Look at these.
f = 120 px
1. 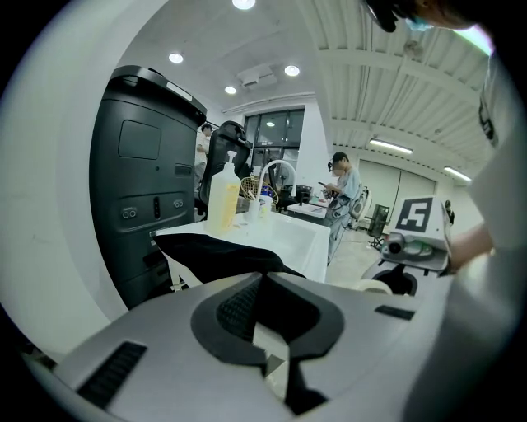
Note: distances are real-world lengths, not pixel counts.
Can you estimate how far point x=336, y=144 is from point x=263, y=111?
Approximately 375.4 centimeters
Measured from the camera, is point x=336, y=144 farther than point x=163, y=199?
Yes
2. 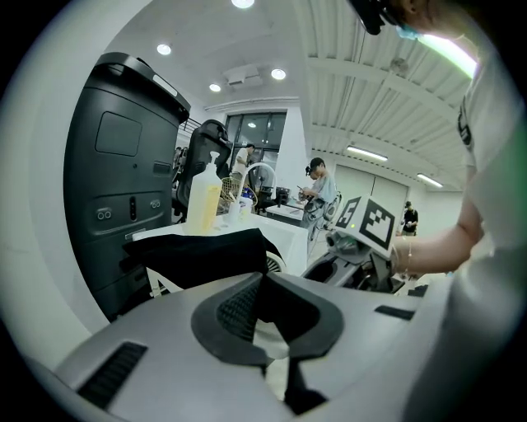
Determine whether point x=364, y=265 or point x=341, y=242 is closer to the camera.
Point x=364, y=265
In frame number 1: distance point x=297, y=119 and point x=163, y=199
Approximately 604.2 centimeters
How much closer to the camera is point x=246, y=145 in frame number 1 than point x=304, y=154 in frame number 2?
316.1 centimeters
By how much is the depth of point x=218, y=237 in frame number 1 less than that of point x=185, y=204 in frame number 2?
43.7 centimeters
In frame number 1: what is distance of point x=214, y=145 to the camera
Approximately 82.9 centimeters
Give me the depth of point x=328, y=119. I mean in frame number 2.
Approximately 236.0 centimeters
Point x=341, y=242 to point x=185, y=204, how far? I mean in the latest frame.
Approximately 102.0 centimeters
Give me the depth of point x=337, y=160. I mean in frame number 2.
Approximately 427.3 centimeters
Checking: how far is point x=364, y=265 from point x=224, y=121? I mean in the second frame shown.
Approximately 752.4 centimeters
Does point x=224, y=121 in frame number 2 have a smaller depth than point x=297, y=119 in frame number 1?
No
